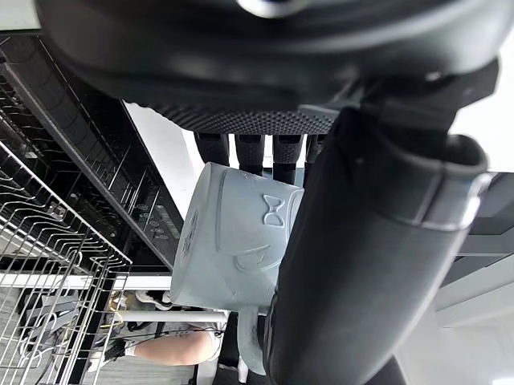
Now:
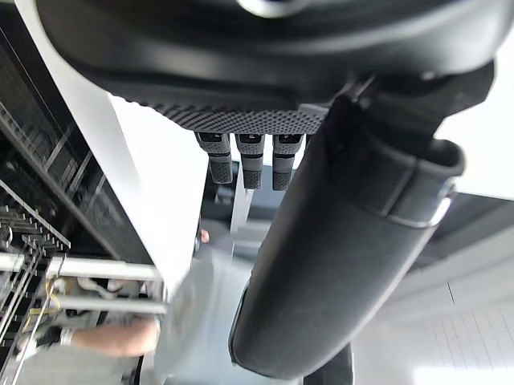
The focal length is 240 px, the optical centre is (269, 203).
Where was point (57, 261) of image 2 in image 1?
[121, 278]
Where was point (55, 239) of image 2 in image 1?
[118, 256]
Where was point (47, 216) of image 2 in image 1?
[109, 238]
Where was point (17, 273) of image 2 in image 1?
[87, 291]
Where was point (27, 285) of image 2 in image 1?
[97, 301]
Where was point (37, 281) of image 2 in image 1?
[105, 298]
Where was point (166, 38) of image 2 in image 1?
on the gripper
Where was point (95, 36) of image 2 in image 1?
on the gripper
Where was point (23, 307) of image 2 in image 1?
[94, 323]
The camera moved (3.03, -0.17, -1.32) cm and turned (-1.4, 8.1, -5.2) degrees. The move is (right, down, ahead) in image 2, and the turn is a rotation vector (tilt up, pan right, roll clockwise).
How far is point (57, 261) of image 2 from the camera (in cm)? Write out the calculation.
Same point in image 1: (121, 278)
Lens distortion: small
Corrected for the turn = (121, 278) rotated by (1.4, -8.1, 5.2) degrees = (64, 263)
Parallax in x = 64 − 57 = 7 px, too small to triangulate
Depth ≈ 55.7 cm
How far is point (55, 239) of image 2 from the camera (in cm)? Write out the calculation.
Same point in image 1: (118, 256)
Lens distortion: small
Corrected for the turn = (118, 256) rotated by (1.4, -8.1, 5.2) degrees = (62, 238)
Parallax in x = 62 − 55 = 7 px, too small to triangulate
Depth ≈ 52.8 cm
